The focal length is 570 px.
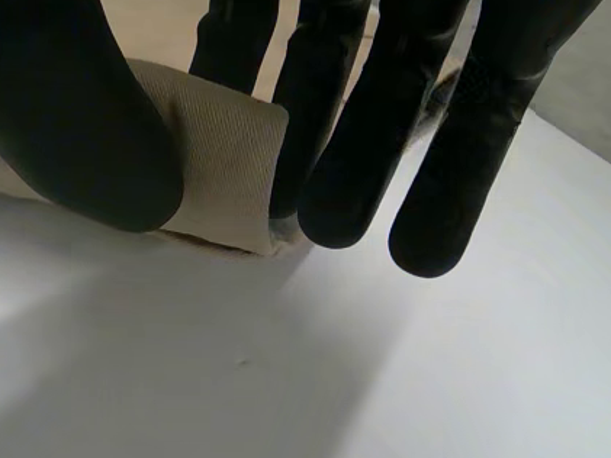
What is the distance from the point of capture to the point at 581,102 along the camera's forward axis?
0.617 m

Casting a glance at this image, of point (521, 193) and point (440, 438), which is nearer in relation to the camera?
point (440, 438)

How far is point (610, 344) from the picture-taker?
1.019 feet

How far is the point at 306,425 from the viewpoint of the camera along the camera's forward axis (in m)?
0.194

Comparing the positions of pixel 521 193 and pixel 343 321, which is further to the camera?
pixel 521 193

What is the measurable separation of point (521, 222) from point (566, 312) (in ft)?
0.248

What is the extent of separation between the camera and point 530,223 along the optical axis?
0.374m

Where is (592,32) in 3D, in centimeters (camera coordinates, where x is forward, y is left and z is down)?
(59.3, -27.8, -19.1)

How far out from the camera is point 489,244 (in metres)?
0.326

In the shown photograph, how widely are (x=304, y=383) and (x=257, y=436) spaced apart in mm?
29

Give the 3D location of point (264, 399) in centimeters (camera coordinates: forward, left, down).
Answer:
(19.3, 1.4, 5.9)

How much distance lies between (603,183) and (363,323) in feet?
1.325

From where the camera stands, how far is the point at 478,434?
0.226 metres

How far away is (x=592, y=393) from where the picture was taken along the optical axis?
275mm

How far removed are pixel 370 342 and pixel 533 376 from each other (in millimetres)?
86

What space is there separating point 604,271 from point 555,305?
7.6 centimetres

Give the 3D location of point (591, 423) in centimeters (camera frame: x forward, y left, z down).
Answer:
(26.1, -12.7, 8.7)

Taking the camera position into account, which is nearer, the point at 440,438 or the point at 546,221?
the point at 440,438

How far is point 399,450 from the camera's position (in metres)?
0.205

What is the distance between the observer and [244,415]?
0.186 meters
